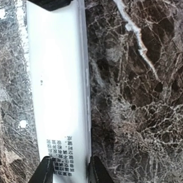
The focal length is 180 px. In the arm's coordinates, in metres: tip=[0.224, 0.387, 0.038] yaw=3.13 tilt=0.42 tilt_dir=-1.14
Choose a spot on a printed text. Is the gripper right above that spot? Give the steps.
Printed text: at (64, 160)
Spot straight below the gripper: (71, 164)
Gap right in the picture ≈ -0.003 m
Gap up in the picture ≈ 0.003 m
Picture right, in the arm's axes = (cos(yaw), sin(yaw)) = (cos(3.13), sin(3.13)) = (-1.000, 0.012)
Picture up, in the arm's axes = (-sin(yaw), cos(yaw)) = (-0.012, -1.000)
Move = gap right × picture right + gap up × picture up = -0.003 × (-1.000, 0.012) + 0.003 × (-0.012, -1.000) = (0.003, -0.003) m
Goal = tip + move = (0.224, 0.387) + (0.003, -0.003) = (0.227, 0.384) m
Length of the move = √(0.003² + (-0.003)²) = 0.004 m
Lined up (within 0.02 m)? 0.004 < 0.02, so yes
